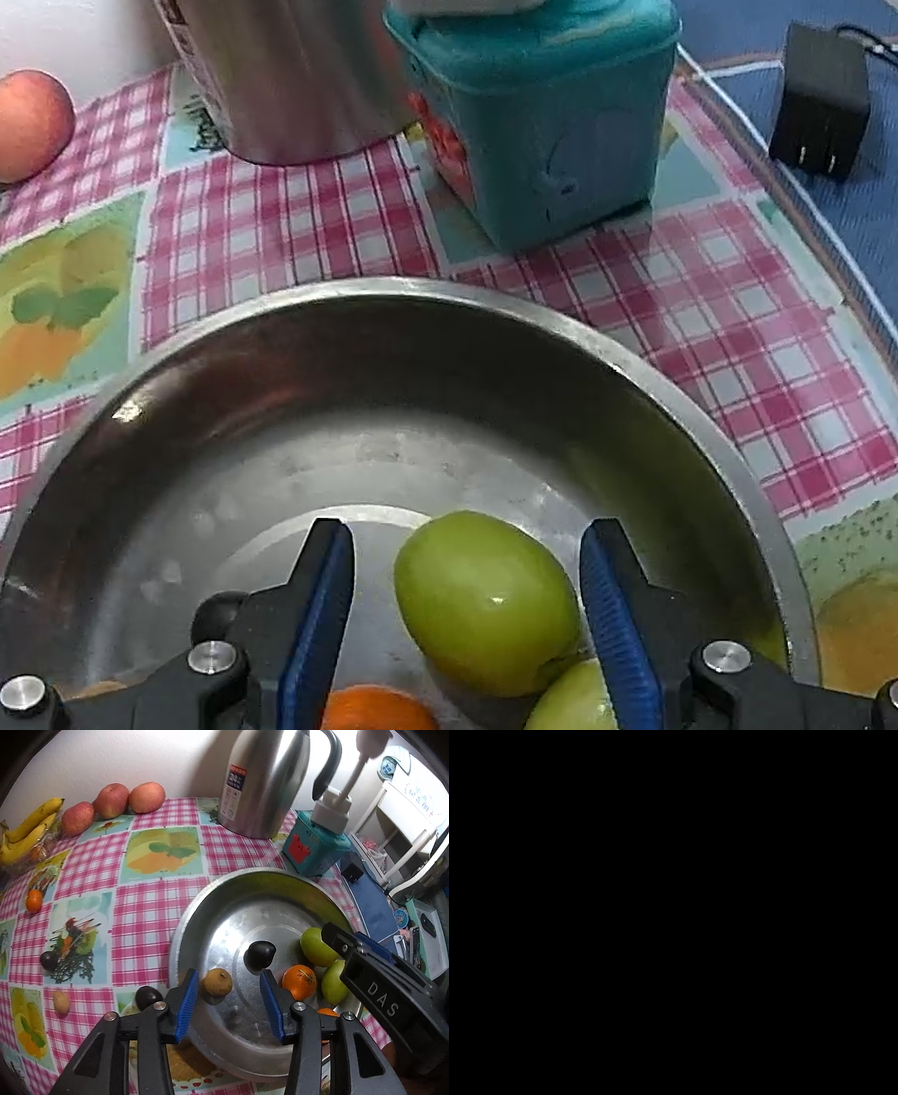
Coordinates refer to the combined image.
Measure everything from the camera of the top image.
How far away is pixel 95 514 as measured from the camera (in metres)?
0.18

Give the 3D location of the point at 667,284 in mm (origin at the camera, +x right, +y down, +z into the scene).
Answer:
(77, -29, 217)

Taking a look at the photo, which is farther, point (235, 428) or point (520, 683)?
point (235, 428)

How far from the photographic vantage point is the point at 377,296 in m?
0.19

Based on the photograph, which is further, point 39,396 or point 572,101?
point 39,396

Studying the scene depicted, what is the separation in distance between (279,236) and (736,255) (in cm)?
18.0

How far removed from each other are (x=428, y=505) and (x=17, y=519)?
5.31 inches

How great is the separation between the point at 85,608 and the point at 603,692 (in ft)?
0.53

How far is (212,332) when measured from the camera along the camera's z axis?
193 millimetres

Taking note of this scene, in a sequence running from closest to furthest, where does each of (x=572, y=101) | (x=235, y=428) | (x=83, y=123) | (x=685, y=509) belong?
(x=685, y=509)
(x=572, y=101)
(x=235, y=428)
(x=83, y=123)

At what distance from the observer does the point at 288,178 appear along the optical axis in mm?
279

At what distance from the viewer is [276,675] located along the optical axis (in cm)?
7.5

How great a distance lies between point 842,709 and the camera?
2.53 inches

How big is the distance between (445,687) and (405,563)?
0.136 feet

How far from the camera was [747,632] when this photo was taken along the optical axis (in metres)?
0.13

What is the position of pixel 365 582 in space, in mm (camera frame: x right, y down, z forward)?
(-25, 63, 179)

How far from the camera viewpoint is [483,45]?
0.540 ft
